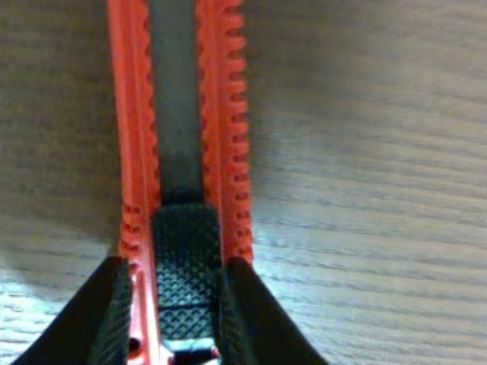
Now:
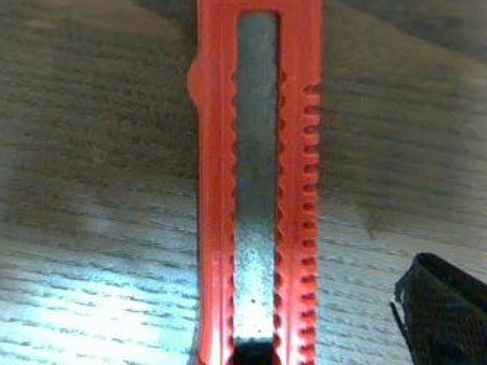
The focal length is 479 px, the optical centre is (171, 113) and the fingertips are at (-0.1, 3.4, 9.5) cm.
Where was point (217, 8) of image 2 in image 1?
out of view
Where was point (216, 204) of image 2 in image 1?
[126, 10]
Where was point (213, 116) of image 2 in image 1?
out of view
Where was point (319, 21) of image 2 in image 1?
out of view
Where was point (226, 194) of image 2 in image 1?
out of view
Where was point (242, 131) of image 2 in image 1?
out of view
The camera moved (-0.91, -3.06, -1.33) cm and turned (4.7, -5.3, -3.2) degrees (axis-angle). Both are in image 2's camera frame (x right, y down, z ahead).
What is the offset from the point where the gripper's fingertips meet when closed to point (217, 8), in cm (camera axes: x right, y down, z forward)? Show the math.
Same point in image 1: out of view, so can't triangulate
Depth ≈ 9.7 cm
Right of the camera = (x − centre x) × depth / focal length = (217 − 171) × 9.7 / 479 = 0.9 cm
Down from the camera = (y − centre y) × depth / focal length = (8 − 113) × 9.7 / 479 = -2.1 cm
From the fingertips = (right, down, depth) − fingertips = (0.9, -2.1, 9.7) − (-0.1, 3.4, 9.5) = (1.0, -5.5, 0.2) cm
Between the fingers? no
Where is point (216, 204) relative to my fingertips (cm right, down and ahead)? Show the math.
Same point in image 1: (126, 10)
Lens distortion: small
With the camera's turn undone = (126, 10) rotated by (-4.7, 5.3, 3.2) degrees = (175, 50)
Parallax in y = 50 − 204 = -154 px
Pixels from centre = 50 − 113 = -63 px
Depth = (focal length × move down − pixels from centre × move ahead) / parallax = (479 × (-3.06) − (-63) × (-1.33)) / (-154) = (-1465.74 − 83.79) / (-154) = -1549.53 / (-154) = 10.1 cm
Right of the camera = (x − centre x) × depth / focal length = (216 − 171) × 10.1 / 479 = 0.9 cm
Down from the camera = (y − centre y) × depth / focal length = (204 − 113) × 10.1 / 479 = 1.9 cm
From the fingertips = (right, down, depth) − fingertips = (0.9, 1.9, 10.1) − (-0.1, 3.4, 9.5) = (1.0, -1.5, 0.6) cm
Between the fingers? maybe
